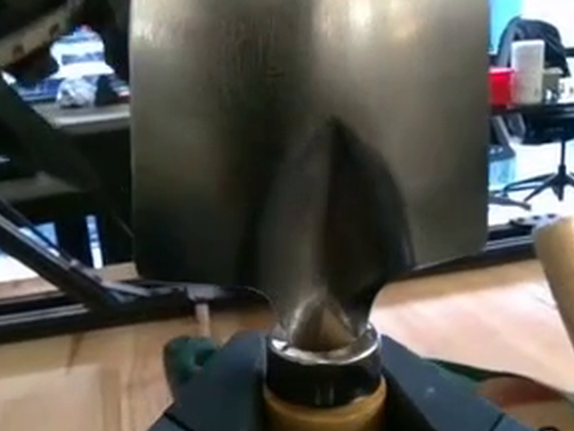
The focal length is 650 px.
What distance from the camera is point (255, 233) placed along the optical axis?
0.08 metres

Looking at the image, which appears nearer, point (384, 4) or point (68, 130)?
point (384, 4)

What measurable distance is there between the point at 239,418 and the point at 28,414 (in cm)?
44.4

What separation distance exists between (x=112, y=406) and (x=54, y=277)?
16.3 cm

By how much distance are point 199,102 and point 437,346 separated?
47.5cm

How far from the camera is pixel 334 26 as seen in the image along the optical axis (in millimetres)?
80

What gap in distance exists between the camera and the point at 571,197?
363.7cm

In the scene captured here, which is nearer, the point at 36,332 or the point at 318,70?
the point at 318,70

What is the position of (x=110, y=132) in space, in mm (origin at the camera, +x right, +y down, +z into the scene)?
(-270, -127, 976)

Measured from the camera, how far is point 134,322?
600mm

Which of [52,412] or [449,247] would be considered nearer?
[449,247]

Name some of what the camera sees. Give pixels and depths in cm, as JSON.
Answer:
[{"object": "metal collar", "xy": [324, 368], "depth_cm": 8.0}, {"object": "silver trowel", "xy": [304, 88], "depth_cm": 8.0}]

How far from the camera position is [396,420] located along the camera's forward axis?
8.0cm

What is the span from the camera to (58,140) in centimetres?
26.7

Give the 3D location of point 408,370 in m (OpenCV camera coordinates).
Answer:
(0.016, 0.021, 0.087)

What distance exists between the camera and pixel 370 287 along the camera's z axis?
8.4cm

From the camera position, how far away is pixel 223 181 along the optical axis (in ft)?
0.27

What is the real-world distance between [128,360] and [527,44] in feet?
7.05
